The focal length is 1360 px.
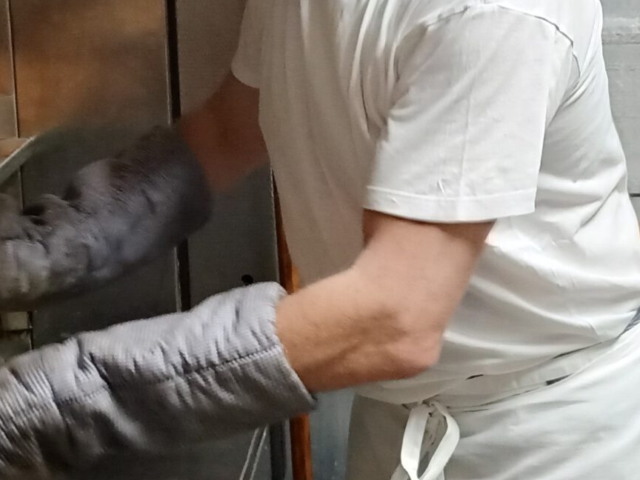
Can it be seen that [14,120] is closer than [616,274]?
No

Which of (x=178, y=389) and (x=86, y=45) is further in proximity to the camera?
(x=86, y=45)

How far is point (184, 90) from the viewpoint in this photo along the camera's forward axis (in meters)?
1.93

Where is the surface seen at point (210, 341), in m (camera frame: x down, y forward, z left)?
(0.09, 1.22, 0.10)

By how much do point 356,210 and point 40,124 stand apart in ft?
2.12

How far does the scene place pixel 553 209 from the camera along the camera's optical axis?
1.50 meters

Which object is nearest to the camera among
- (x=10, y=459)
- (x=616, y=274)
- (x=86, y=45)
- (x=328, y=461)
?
(x=10, y=459)

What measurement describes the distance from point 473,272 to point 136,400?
1.37 ft

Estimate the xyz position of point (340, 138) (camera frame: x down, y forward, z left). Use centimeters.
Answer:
(-11, 146, -2)

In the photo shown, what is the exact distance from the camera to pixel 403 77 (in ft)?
4.30

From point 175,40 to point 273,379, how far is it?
0.81 meters

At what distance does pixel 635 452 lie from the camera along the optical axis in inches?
65.6

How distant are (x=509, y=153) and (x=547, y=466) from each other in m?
0.48

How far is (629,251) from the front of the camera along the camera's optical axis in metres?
1.62

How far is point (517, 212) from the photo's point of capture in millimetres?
1294

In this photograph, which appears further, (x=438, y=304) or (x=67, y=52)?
(x=67, y=52)

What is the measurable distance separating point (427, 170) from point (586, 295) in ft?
1.23

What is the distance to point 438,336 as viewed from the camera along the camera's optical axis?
1.30m

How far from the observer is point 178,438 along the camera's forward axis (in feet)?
4.10

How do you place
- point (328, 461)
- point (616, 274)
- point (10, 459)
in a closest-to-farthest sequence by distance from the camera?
point (10, 459) → point (616, 274) → point (328, 461)

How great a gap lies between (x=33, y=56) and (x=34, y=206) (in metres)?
0.34

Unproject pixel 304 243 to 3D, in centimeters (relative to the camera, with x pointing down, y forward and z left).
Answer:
(0, 160, 2)

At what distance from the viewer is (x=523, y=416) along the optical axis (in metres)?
1.59
